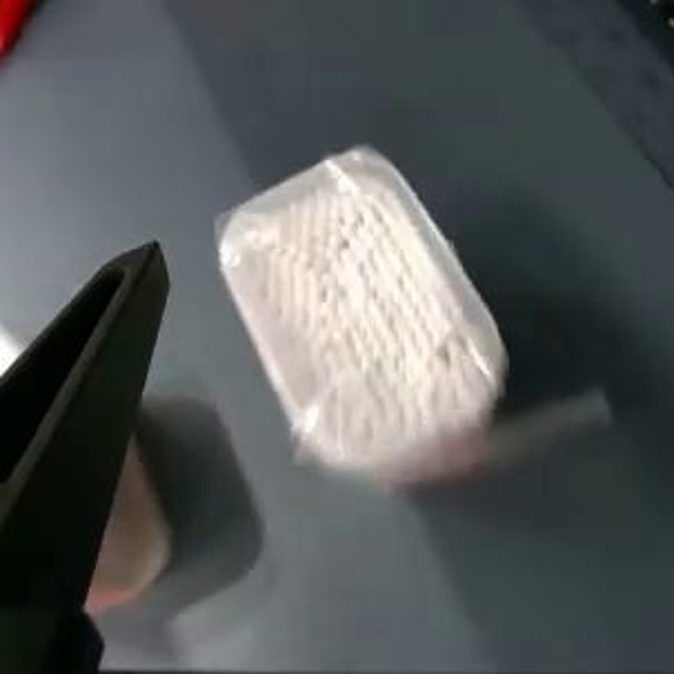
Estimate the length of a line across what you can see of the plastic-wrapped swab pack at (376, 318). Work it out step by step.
Real span ≈ 6.1 cm
Endpoints: (266, 367), (467, 278)
Span in pixels = √((467 − 266)² + (367 − 278)²) = 220 px
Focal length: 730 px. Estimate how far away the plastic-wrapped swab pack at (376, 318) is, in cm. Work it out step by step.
Depth = focal length × real span ÷ span in pixels = 730 × 6.1 ÷ 220 = 20.2 cm
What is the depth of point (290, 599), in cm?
26.0
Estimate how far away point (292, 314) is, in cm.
20.7
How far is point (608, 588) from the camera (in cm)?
25.0
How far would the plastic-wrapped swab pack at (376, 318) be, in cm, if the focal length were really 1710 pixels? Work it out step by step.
Depth = focal length × real span ÷ span in pixels = 1710 × 6.1 ÷ 220 = 47.4 cm
